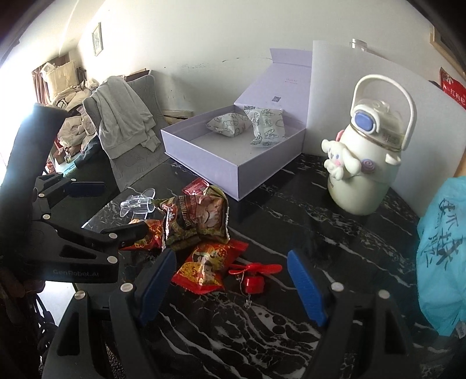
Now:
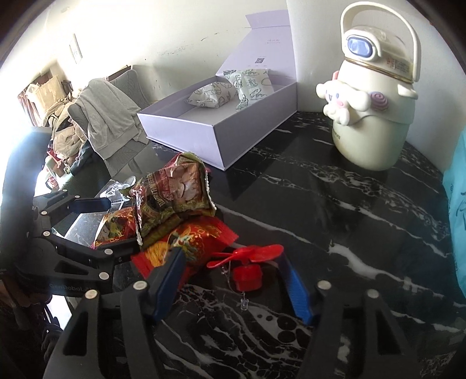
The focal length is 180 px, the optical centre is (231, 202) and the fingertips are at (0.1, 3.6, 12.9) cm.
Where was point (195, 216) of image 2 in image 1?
[212, 240]
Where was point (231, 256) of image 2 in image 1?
[246, 269]
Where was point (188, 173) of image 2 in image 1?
[213, 204]
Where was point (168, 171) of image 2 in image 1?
[197, 198]
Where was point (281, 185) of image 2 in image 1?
[282, 219]
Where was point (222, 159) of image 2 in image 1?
[238, 193]
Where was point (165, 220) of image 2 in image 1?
[188, 237]
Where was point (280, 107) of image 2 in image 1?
[288, 151]
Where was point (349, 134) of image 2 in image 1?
[341, 186]
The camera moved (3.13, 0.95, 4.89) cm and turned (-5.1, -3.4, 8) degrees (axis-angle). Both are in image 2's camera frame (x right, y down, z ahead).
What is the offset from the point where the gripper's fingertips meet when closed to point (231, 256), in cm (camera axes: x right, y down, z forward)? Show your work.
Same point in image 1: (246, 269)
Lens distortion: too large to triangulate
Depth ≈ 11.7 cm
Right of the camera ≈ 0.0 cm
Down from the camera ≈ 3.7 cm
From the fingertips = (right, down, depth) - fingertips = (0.0, 3.7, 11.7) - (0.1, 3.6, 12.9) = (-0.1, 0.1, -1.2) cm
If I closed now, would that point be between the fingertips? yes
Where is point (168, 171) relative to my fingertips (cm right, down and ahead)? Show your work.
Same point in image 1: (197, 198)
Lens distortion: too large to triangulate
Depth ≈ 16.4 cm
Right of the camera ≈ -6.1 cm
Down from the camera ≈ -3.0 cm
From the fingertips = (right, down, depth) - fingertips = (-6.1, -3.0, 16.4) - (0.1, 3.6, 12.9) = (-6.2, -6.6, 3.5) cm
If I closed now, would that point be between the fingertips? no
